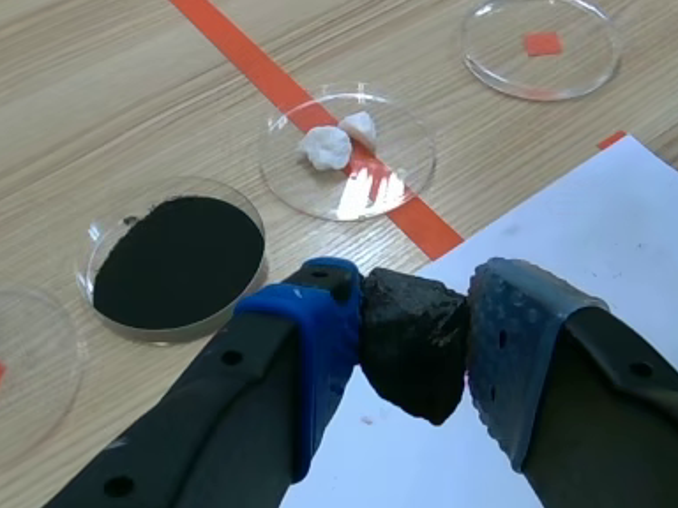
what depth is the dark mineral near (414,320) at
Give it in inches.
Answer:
5.7
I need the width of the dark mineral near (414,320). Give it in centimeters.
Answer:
2.3
